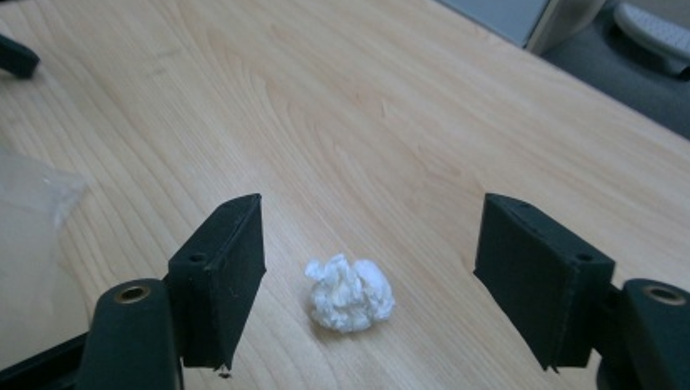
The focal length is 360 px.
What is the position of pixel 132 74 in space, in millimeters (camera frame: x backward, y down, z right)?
(-287, -97, -170)

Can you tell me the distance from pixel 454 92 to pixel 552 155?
92 mm

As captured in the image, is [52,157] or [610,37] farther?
[610,37]

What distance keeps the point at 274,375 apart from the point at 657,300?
0.154 m

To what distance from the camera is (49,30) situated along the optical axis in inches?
12.25

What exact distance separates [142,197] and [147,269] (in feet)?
0.164

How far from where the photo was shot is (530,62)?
1.127ft

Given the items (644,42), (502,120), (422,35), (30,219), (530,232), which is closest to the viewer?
(530,232)

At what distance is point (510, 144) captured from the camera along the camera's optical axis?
10.88 inches

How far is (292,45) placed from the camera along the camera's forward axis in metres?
0.326

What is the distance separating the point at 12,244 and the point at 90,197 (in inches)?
1.72

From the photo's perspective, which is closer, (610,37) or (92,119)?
(92,119)

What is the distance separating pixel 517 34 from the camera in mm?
1327

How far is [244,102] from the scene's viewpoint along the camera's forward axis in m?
0.277

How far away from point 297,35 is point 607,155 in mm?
279

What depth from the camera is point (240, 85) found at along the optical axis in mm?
288

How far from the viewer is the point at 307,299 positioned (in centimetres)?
19.4

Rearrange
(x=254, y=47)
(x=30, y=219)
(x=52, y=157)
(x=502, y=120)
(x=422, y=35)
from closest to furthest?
1. (x=30, y=219)
2. (x=52, y=157)
3. (x=502, y=120)
4. (x=254, y=47)
5. (x=422, y=35)

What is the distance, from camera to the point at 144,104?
268mm

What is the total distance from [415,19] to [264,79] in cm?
18.0

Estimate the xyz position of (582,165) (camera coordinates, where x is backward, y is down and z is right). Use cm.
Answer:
(-27.0, -2.2, 17.7)

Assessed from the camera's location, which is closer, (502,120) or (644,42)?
(502,120)

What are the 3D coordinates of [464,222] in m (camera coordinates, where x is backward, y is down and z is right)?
(-0.231, 0.017, 0.076)
